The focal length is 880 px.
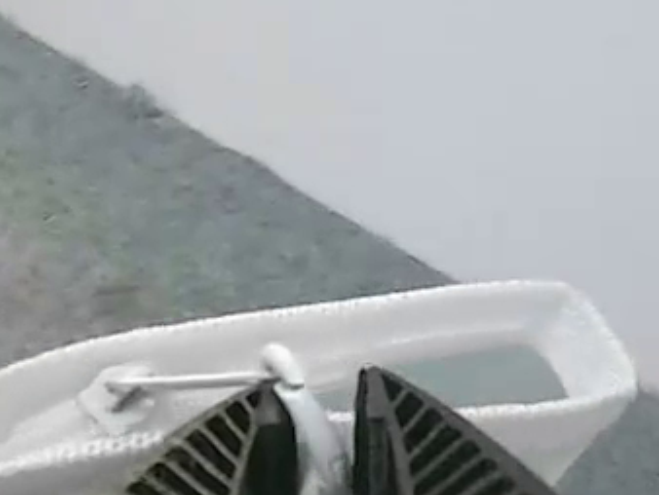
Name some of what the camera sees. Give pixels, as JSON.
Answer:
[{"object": "thin metal link", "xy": [178, 380]}]

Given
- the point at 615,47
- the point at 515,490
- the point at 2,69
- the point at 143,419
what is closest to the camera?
the point at 515,490

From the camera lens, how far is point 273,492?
12.6 cm

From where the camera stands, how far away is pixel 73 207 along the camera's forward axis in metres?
0.518

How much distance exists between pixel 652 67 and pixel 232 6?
270mm

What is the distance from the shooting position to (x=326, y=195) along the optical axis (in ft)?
1.896

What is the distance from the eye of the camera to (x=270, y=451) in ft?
0.413

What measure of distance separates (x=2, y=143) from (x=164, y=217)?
11.7 centimetres

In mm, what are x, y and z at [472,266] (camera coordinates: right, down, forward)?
(87, 11, 532)

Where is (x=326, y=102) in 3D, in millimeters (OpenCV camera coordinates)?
(-2, -92, 555)

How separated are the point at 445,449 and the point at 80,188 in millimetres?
456

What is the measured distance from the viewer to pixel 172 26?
1.957 feet

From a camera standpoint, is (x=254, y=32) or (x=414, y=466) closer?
(x=414, y=466)

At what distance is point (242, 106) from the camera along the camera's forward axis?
0.592 meters

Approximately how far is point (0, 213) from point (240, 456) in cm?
42.4

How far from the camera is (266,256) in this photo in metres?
0.516

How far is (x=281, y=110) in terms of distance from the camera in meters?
0.577

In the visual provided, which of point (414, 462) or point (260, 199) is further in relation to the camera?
point (260, 199)
